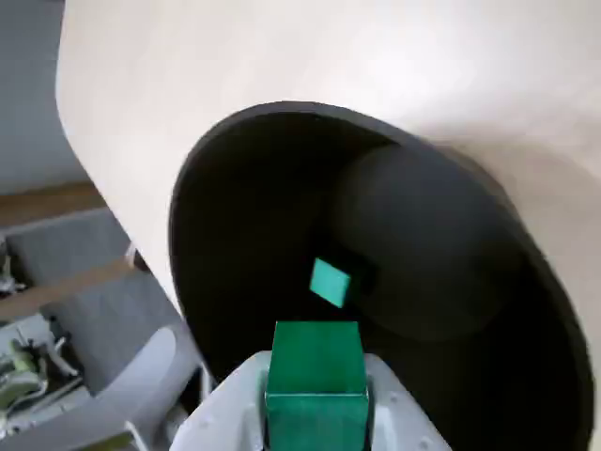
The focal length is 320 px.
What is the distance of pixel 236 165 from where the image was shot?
0.121 m

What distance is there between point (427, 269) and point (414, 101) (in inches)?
3.25

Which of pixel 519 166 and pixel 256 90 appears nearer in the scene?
pixel 519 166

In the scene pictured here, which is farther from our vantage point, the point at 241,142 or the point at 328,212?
the point at 328,212

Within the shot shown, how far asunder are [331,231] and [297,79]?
0.293 feet

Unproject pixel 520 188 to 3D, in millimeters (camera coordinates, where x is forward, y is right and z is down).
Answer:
(141, 106, -25)

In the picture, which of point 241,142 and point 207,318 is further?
point 207,318

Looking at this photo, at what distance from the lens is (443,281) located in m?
0.165

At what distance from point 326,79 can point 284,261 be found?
0.102 m

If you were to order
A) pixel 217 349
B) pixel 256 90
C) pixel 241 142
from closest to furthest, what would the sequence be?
pixel 241 142
pixel 217 349
pixel 256 90

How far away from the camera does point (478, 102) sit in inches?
5.58

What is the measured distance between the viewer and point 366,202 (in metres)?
0.177

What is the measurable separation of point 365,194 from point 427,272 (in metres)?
0.052

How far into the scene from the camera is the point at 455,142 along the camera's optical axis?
0.493ft

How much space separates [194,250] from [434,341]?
0.133 metres

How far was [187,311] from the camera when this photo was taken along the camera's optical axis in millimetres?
143

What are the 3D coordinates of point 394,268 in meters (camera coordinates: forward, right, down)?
(0.178, 0.066, 0.012)

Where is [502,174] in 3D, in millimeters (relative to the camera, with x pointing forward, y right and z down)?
(143, 100, -32)

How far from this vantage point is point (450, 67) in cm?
14.4

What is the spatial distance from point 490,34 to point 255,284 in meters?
0.150

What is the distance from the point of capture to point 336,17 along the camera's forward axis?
6.51 inches

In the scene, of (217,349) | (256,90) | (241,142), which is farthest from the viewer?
(256,90)

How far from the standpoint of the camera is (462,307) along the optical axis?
0.164 m
